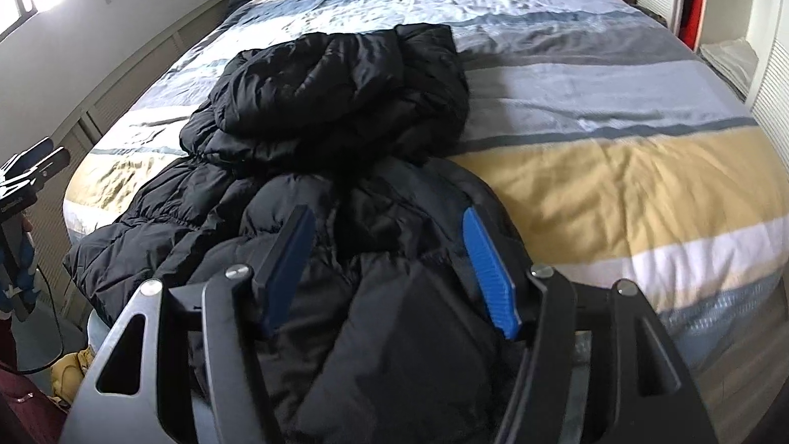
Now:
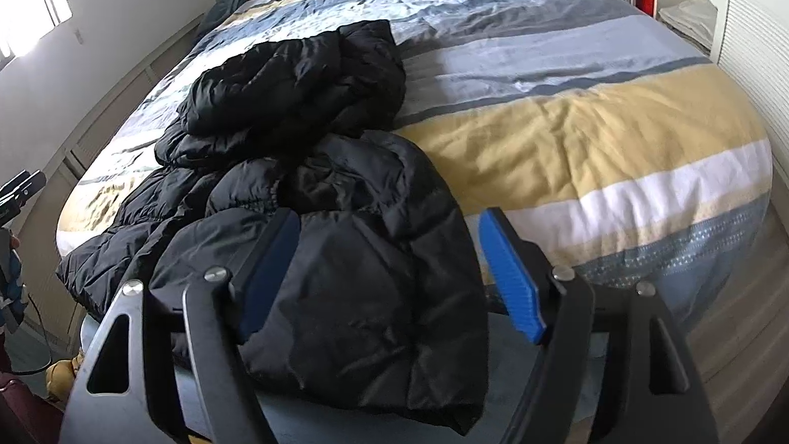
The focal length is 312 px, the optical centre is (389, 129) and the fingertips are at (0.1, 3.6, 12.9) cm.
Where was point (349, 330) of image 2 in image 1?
[433, 408]
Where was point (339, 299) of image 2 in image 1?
[419, 374]
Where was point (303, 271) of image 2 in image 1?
[380, 339]
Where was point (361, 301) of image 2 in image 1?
[442, 377]
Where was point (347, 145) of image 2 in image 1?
[415, 177]
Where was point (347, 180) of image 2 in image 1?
[413, 218]
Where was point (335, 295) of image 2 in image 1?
[415, 369]
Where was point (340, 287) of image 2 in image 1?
[421, 359]
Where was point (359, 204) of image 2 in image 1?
[424, 247]
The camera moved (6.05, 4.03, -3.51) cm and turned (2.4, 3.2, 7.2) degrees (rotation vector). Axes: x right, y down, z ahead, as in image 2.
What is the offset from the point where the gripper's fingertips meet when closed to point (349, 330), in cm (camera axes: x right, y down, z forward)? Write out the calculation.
In image 1: (433, 408)
Lens distortion: too large to triangulate
Depth by eye ≈ 14.9 cm
Right of the camera ≈ -2.3 cm
Down from the camera ≈ 11.4 cm
From the fingertips = (right, down, depth) - fingertips = (-2.3, 11.4, 14.9) - (0.1, 3.6, 12.9) = (-2.4, 7.8, 2.0) cm
If I closed now, would that point be between the fingertips? no
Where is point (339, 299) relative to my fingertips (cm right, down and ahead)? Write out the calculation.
In image 1: (419, 374)
Lens distortion: too large to triangulate
Depth by eye ≈ 16.9 cm
Right of the camera ≈ -3.1 cm
Down from the camera ≈ 10.5 cm
From the fingertips = (right, down, depth) - fingertips = (-3.1, 10.5, 16.9) - (0.1, 3.6, 12.9) = (-3.2, 6.9, 4.0) cm
If I closed now, would that point be between the fingertips? no
